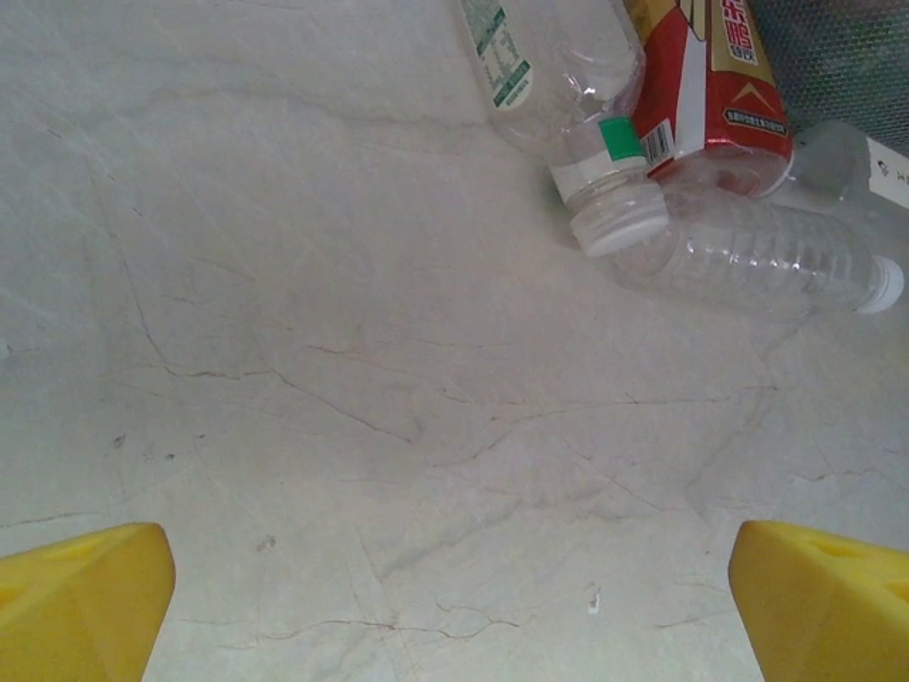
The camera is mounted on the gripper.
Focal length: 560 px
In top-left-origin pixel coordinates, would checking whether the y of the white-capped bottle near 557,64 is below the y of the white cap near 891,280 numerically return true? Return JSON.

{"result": "yes"}

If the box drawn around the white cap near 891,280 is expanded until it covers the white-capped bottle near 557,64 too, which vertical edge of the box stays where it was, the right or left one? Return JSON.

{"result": "right"}

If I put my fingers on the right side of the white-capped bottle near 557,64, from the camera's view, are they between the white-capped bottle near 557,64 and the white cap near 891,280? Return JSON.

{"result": "yes"}

